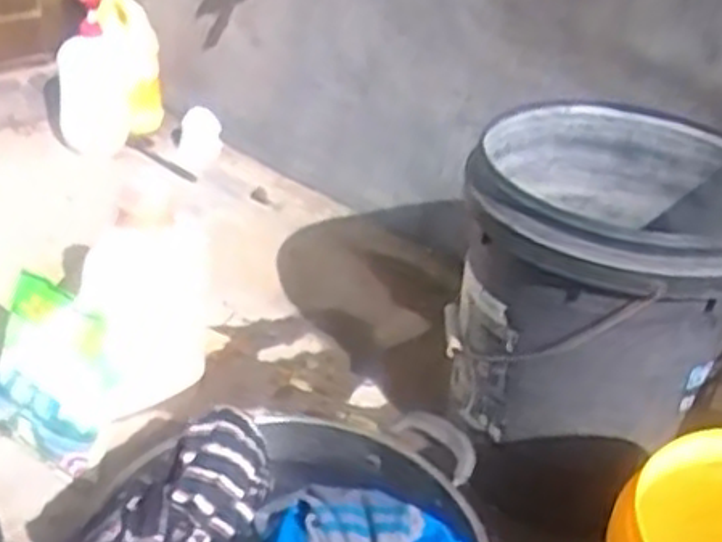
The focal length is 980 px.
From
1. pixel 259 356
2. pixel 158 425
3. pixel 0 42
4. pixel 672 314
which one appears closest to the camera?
pixel 672 314

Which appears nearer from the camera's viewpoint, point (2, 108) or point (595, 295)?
point (595, 295)

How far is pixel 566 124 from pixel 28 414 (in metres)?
0.669

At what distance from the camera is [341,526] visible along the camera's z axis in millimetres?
788

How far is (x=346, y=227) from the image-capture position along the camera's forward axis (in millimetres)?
1565

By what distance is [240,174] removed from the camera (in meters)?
1.678

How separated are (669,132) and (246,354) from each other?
57.3 centimetres

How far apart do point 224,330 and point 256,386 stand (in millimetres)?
105

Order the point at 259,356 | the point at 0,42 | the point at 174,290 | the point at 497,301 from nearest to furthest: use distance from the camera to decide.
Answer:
the point at 497,301
the point at 259,356
the point at 174,290
the point at 0,42

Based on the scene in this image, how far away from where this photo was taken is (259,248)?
4.961 ft

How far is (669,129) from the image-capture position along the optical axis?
1090mm

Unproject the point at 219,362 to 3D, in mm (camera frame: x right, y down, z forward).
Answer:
(-180, 117, 1244)

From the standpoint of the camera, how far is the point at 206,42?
68.65 inches

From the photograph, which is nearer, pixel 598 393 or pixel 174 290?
pixel 598 393

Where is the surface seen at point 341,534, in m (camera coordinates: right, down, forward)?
(-0.016, 0.212, 0.783)

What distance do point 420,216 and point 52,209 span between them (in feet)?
1.963

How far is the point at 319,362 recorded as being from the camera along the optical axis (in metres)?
1.255

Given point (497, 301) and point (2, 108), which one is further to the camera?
point (2, 108)

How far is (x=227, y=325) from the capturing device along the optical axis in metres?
1.294

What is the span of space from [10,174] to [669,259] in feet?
3.843

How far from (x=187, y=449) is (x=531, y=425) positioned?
35.1cm

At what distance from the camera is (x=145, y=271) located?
1.462 metres

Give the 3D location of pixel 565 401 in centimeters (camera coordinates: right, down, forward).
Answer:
(19.7, 12.6, 94.9)
